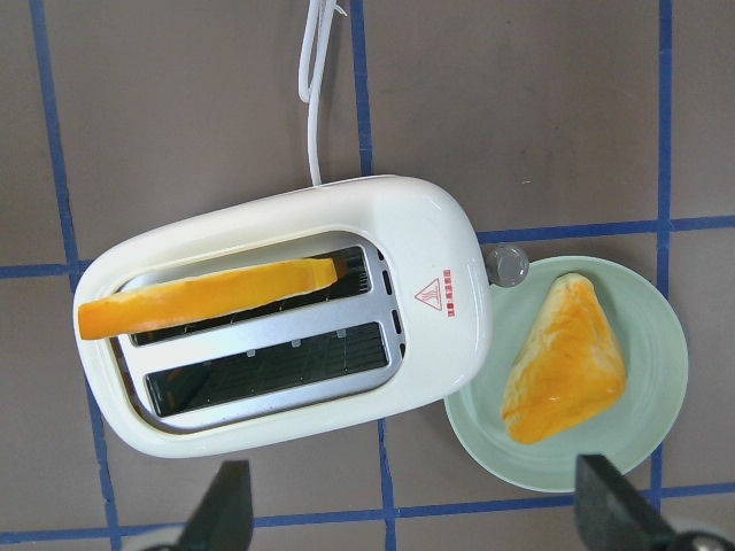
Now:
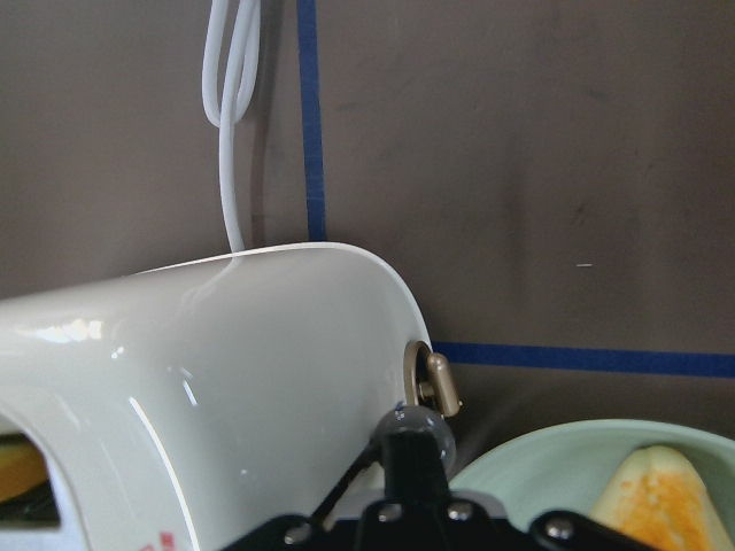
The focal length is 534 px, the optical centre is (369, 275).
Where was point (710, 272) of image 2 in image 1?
[586, 182]
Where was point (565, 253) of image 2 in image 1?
[516, 176]
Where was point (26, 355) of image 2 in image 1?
[368, 200]
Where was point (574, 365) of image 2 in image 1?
[523, 238]
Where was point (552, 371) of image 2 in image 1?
[511, 243]
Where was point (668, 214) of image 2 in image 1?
[566, 152]
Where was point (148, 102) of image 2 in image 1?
[234, 83]
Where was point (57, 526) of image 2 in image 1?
[366, 290]
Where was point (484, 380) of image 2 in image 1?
hidden
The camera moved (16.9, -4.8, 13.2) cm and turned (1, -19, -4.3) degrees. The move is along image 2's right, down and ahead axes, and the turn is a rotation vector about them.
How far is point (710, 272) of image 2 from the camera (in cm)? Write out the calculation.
Same point in image 1: (586, 182)
Lens distortion: small
With the camera's turn undone = (586, 182) rotated by (-1, 19, 4.3) degrees = (842, 199)
Disparity in x = 842 - 710 = 132 px
Pixels from centre = 842 - 369 = 473 px
Depth = (focal length * move right - pixels from centre * move ahead) / disparity = (534 * 16.9 - 473 * 13.2) / 132 = (9024.6 - 6243.6) / 132 = 2781 / 132 = 21.1 cm
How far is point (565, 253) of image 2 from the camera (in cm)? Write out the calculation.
Same point in image 1: (516, 176)
Lens distortion: small
With the camera's turn undone = (516, 176) rotated by (-1, 19, 4.3) degrees = (742, 190)
Disparity in x = 742 - 565 = 177 px
Pixels from centre = 742 - 369 = 373 px
Depth = (focal length * move right - pixels from centre * move ahead) / disparity = (534 * 16.9 - 373 * 13.2) / 177 = (9024.6 - 4923.6) / 177 = 4101 / 177 = 23.2 cm
